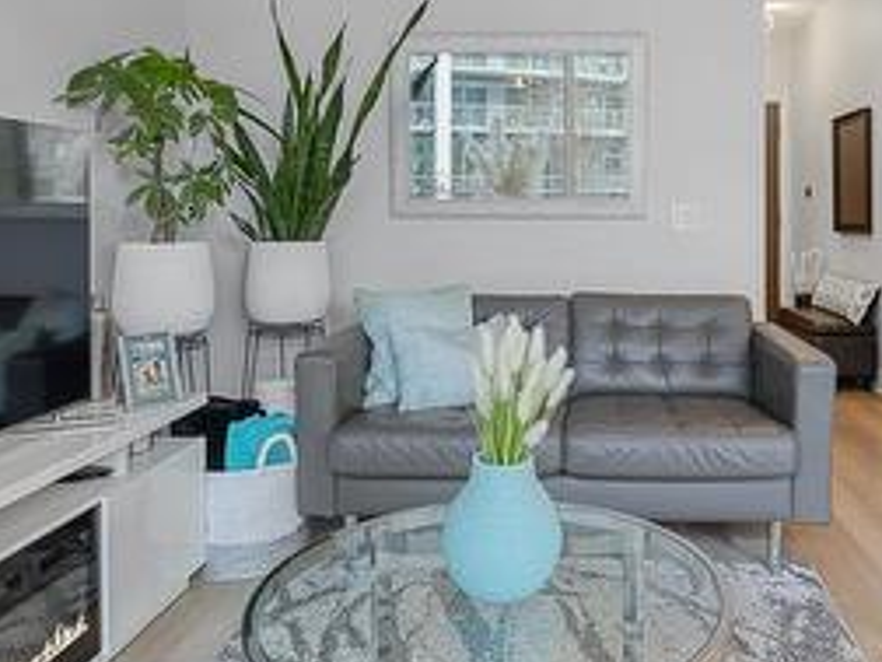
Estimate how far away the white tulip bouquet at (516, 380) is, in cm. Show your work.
Edges: (512, 313), (512, 465)
True size ≈ 27.9 cm
Apparent size = 465 - 313 = 152 px
Focal length ≈ 860 px
Depth = focal length * true size / apparent size = 860 * 27.9 / 152 = 157.9 cm
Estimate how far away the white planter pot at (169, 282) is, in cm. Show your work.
Edges: (111, 287), (215, 287)
True size ≈ 32.3 cm
Apparent size = 215 - 111 = 104 px
Depth = focal length * true size / apparent size = 860 * 32.3 / 104 = 267.1 cm
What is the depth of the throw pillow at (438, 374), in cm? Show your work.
Edges: (432, 327), (432, 409)
True size ≈ 28.3 cm
Apparent size = 409 - 327 = 82 px
Depth = focal length * true size / apparent size = 860 * 28.3 / 82 = 296.8 cm
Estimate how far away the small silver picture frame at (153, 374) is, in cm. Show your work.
Edges: (149, 334), (149, 403)
True size ≈ 20.2 cm
Apparent size = 403 - 334 = 69 px
Depth = focal length * true size / apparent size = 860 * 20.2 / 69 = 251.8 cm
